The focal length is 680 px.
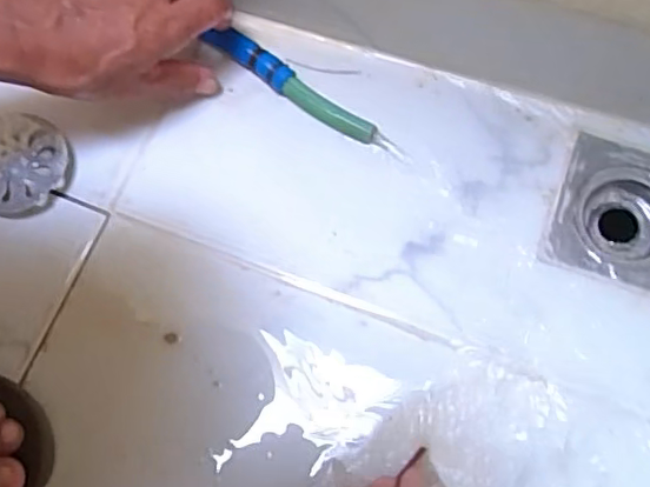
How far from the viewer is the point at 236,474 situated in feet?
1.378

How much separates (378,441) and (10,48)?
0.316m

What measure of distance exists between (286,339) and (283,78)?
185mm

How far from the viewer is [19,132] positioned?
0.485m

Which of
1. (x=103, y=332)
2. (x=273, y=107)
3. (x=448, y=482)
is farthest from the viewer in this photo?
(x=273, y=107)

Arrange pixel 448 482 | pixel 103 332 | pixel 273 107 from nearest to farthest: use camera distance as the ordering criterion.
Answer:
pixel 448 482 → pixel 103 332 → pixel 273 107

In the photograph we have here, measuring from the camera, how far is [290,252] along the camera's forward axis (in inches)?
18.15

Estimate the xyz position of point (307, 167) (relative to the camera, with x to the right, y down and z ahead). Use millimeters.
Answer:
(-12, -54, 482)

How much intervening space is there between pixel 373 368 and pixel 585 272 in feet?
0.508

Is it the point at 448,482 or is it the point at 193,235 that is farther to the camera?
the point at 193,235

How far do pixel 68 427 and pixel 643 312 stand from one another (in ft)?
1.240

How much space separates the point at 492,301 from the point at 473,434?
0.087 metres

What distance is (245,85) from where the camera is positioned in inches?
19.89

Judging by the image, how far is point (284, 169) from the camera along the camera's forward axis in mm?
483

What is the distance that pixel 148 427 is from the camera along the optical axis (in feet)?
1.416

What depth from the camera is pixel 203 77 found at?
478mm

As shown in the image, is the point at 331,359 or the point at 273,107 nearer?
the point at 331,359

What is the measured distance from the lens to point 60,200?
0.477 m

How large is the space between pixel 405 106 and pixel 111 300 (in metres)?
0.244

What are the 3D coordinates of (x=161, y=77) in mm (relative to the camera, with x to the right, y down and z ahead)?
(-110, -112, 463)

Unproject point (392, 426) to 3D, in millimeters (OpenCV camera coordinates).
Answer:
(42, 115, 421)

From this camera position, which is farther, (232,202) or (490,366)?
(232,202)

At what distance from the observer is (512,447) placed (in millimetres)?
411
